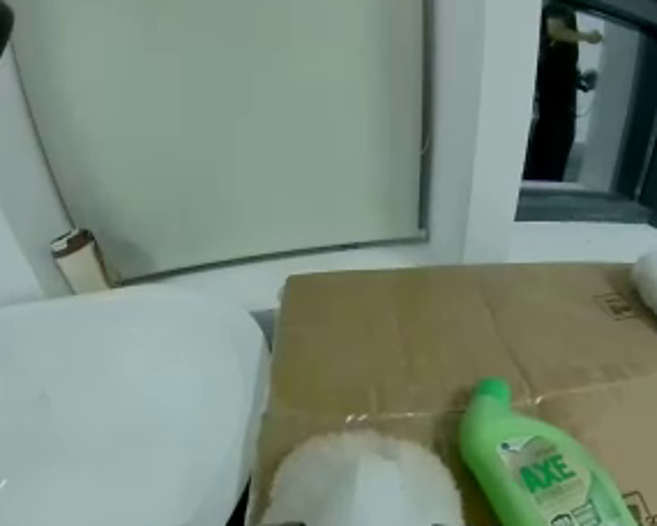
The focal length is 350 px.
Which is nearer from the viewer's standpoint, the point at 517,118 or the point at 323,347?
the point at 323,347

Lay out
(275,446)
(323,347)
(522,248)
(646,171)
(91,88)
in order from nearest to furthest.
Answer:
(275,446)
(323,347)
(91,88)
(522,248)
(646,171)

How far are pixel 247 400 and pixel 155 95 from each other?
612 millimetres

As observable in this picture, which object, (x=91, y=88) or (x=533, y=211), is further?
(x=533, y=211)

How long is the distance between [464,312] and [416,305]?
59 millimetres

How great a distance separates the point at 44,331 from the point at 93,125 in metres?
0.41

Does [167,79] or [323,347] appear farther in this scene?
[167,79]

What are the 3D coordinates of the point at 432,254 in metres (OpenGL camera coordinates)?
(0.228, 0.023, -0.764)

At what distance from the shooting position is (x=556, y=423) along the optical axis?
241mm

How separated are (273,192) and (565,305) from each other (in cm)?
58.6

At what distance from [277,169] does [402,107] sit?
0.895ft

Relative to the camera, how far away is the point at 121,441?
1.315 ft

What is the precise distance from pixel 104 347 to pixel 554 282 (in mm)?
697

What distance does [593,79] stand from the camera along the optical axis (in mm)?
929

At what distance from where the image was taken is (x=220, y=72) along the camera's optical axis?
0.65m

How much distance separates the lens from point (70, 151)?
67.9 centimetres

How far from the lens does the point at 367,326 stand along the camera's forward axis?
1.273 ft

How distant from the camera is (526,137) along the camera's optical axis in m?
0.53

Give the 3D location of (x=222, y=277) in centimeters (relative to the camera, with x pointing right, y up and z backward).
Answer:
(-23.8, -2.8, -78.5)

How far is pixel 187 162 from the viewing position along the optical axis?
2.350 feet

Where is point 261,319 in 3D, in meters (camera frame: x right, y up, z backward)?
(-0.122, -0.099, -0.627)

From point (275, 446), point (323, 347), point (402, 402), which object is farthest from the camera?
point (323, 347)

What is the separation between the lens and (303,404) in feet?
0.98
